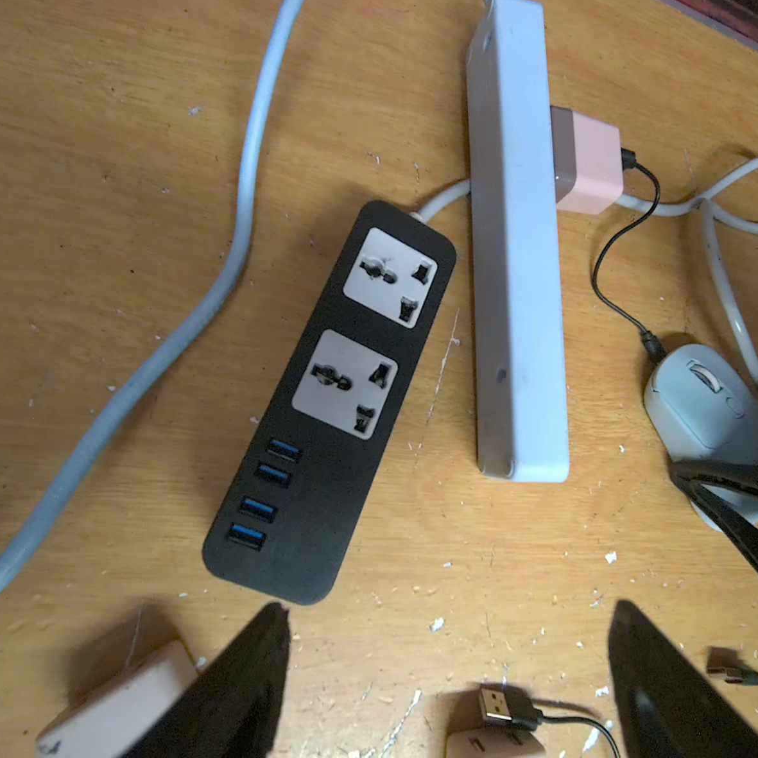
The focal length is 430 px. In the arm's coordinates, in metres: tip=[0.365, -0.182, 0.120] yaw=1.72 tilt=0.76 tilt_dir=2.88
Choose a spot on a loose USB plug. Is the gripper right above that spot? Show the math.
Loose USB plug: at (495, 705)
Spot straight below the gripper: (352, 548)
Error right in the picture ≈ 0.067 m
Error up in the picture ≈ -0.066 m
Picture right, in the arm's axes = (cos(yaw), sin(yaw)) = (cos(1.72), sin(1.72)) = (-0.149, 0.989)
Picture up, in the arm's axes = (-sin(yaw), cos(yaw)) = (-0.989, -0.149)
Move = error right × picture right + error up × picture up = 0.067 × (-0.149, 0.989) + (-0.066) × (-0.989, -0.149) = (0.055, 0.076) m
New position = tip + move = (0.365, -0.182) + (0.055, 0.076) = (0.420, -0.106) m
Length of the move = √(0.055² + 0.076²) = 0.094 m
Lined up (within 0.02 m)? 0.094 ≥ 0.02, so no
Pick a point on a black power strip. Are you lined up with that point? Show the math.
Black power strip: at (335, 401)
Spot straight below the gripper: (352, 548)
Error right in the picture ≈ -0.015 m
Error up in the picture ≈ 0.058 m
Picture right, in the arm's axes = (cos(yaw), sin(yaw)) = (cos(1.72), sin(1.72)) = (-0.149, 0.989)
Picture up, in the arm's axes = (-sin(yaw), cos(yaw)) = (-0.989, -0.149)
Move = error right × picture right + error up × picture up = -0.015 × (-0.149, 0.989) + 0.058 × (-0.989, -0.149) = (-0.055, -0.023) m
New position = tip + move = (0.365, -0.182) + (-0.055, -0.023) = (0.310, -0.205) m
Length of the move = √((-0.055)² + (-0.023)²) = 0.060 m
Lined up (within 0.02 m)? 0.060 ≥ 0.02, so no
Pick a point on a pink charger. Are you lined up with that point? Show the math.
Pink charger: at (588, 163)
Spot straight below the gripper: (352, 548)
Error right in the picture ≈ 0.103 m
Error up in the picture ≈ 0.176 m
Picture right, in the arm's axes = (cos(yaw), sin(yaw)) = (cos(1.72), sin(1.72)) = (-0.149, 0.989)
Picture up, in the arm's axes = (-sin(yaw), cos(yaw)) = (-0.989, -0.149)
Move = error right × picture right + error up × picture up = 0.103 × (-0.149, 0.989) + 0.176 × (-0.989, -0.149) = (-0.189, 0.076) m
New position = tip + move = (0.365, -0.182) + (-0.189, 0.076) = (0.176, -0.106) m
Length of the move = √((-0.189)² + 0.076²) = 0.204 m
Lined up (within 0.02 m)? 0.204 ≥ 0.02, so no
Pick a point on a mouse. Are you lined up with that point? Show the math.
Mouse: at (696, 409)
Spot straight below the gripper: (352, 548)
Error right in the picture ≈ 0.185 m
Error up in the picture ≈ 0.064 m
Picture right, in the arm's axes = (cos(yaw), sin(yaw)) = (cos(1.72), sin(1.72)) = (-0.149, 0.989)
Picture up, in the arm's axes = (-sin(yaw), cos(yaw)) = (-0.989, -0.149)
Move = error right × picture right + error up × picture up = 0.185 × (-0.149, 0.989) + 0.064 × (-0.989, -0.149) = (-0.091, 0.173) m
New position = tip + move = (0.365, -0.182) + (-0.091, 0.173) = (0.274, -0.009) m
Length of the move = √((-0.091)² + 0.173²) = 0.195 m
Lined up (within 0.02 m)? 0.195 ≥ 0.02, so no
